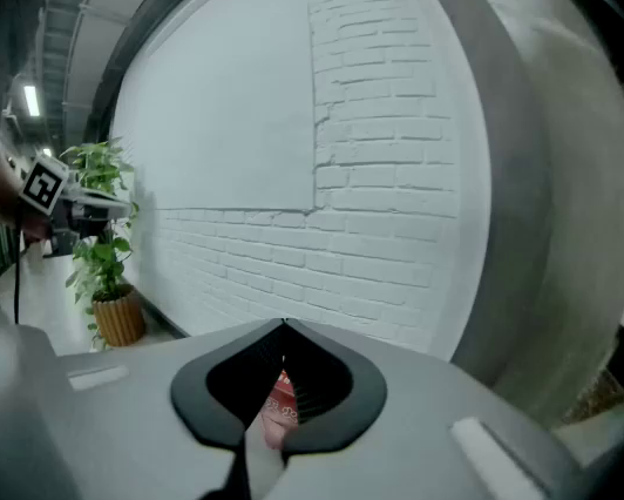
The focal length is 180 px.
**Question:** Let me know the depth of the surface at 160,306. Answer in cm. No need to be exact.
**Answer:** around 111 centimeters

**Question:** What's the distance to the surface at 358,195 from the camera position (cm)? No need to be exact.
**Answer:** around 43 centimeters

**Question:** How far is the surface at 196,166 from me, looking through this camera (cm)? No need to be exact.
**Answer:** around 62 centimeters

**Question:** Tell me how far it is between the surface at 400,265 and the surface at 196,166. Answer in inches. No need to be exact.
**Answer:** around 33 inches

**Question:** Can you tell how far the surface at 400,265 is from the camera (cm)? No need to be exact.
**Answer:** around 43 centimeters

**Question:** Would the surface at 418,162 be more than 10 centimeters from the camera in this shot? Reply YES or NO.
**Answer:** YES

